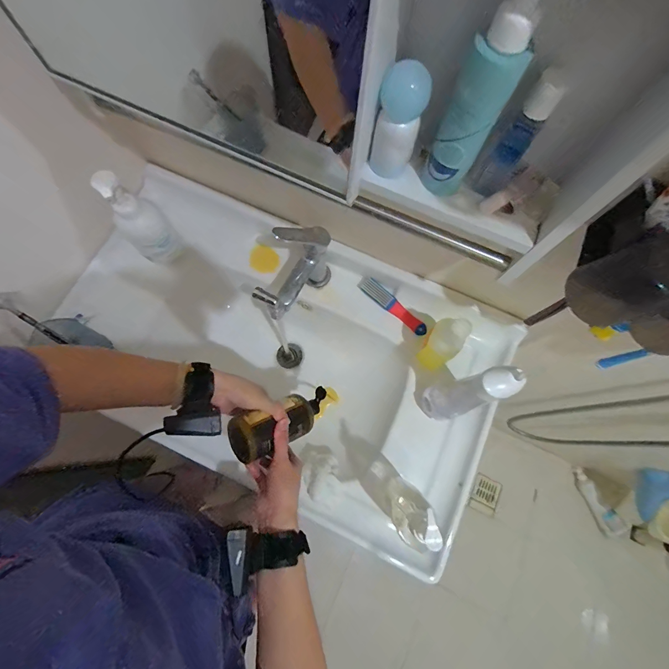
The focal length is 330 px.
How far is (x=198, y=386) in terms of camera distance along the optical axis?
0.434 meters

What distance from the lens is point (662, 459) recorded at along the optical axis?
95.4 centimetres

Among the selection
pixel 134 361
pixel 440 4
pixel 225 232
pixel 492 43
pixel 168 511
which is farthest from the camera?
pixel 225 232

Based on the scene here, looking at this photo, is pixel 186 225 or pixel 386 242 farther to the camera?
pixel 386 242

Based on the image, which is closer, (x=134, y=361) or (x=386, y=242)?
(x=134, y=361)

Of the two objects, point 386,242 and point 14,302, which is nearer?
point 14,302

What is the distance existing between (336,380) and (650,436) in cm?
68.6

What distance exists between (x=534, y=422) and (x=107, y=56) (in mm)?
1479

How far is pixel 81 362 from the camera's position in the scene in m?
0.351

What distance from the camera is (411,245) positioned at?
859 mm

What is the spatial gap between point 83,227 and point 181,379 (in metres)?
0.459

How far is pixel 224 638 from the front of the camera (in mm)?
331

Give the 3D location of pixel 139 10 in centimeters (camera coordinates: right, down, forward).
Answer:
(-43.0, -71.4, 73.0)

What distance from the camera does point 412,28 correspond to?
284mm

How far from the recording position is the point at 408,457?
1.930 ft

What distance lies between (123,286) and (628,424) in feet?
3.679

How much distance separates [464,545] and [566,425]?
80.0 centimetres

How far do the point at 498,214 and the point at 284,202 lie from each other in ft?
1.749

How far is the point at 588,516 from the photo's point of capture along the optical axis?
1280 millimetres

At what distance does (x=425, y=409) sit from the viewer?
0.579 metres

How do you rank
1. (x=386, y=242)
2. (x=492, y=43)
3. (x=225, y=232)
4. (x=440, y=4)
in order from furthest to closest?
(x=386, y=242)
(x=225, y=232)
(x=440, y=4)
(x=492, y=43)

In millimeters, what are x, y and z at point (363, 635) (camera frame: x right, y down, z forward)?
(109, 1124, 1238)

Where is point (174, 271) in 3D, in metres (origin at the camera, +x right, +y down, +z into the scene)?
(-0.317, -0.125, 0.657)
